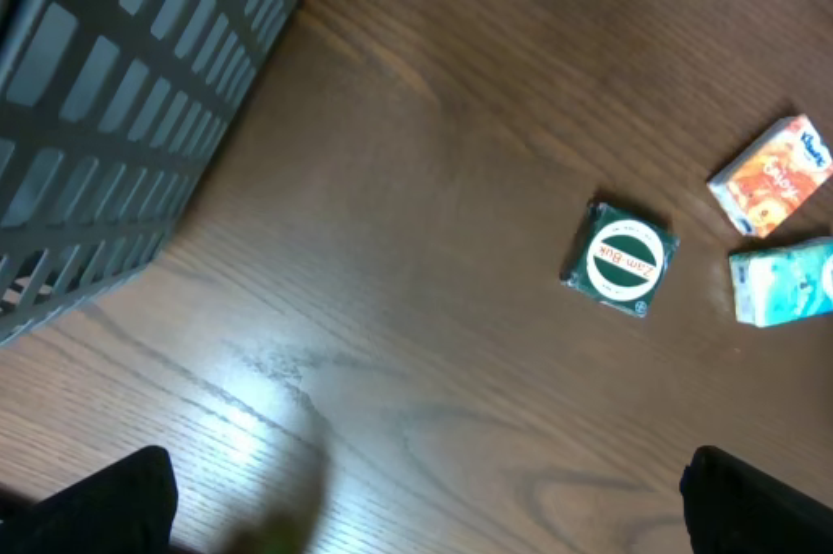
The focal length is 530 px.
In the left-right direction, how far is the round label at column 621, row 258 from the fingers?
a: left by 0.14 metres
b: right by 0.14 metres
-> b
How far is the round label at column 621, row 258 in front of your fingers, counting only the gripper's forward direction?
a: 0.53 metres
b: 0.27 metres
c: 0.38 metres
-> b
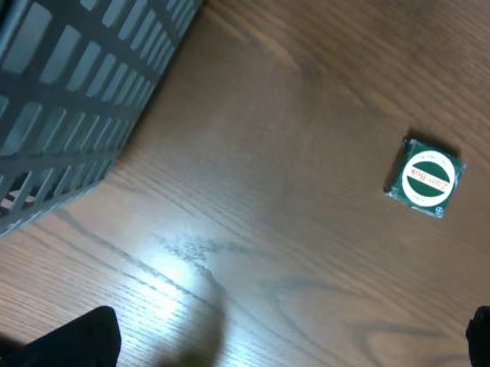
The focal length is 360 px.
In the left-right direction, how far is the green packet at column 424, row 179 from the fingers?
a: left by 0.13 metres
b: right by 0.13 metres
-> b
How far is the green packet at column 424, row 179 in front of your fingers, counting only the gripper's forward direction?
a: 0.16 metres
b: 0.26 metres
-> b
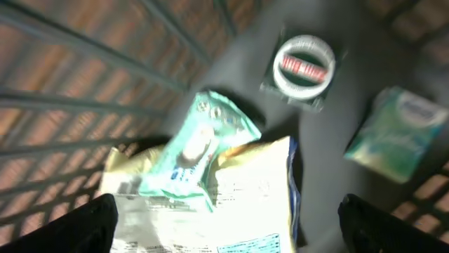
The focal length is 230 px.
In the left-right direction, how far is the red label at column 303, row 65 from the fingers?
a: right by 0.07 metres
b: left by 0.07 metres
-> a
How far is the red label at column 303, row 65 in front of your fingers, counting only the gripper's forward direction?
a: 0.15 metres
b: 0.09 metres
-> a
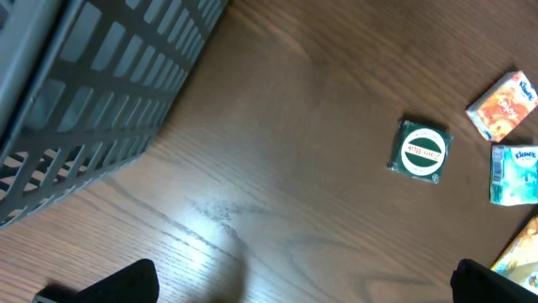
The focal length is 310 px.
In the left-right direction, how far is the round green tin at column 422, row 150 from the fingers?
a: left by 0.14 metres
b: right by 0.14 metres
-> b
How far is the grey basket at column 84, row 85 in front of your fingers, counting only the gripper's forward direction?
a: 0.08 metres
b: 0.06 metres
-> a
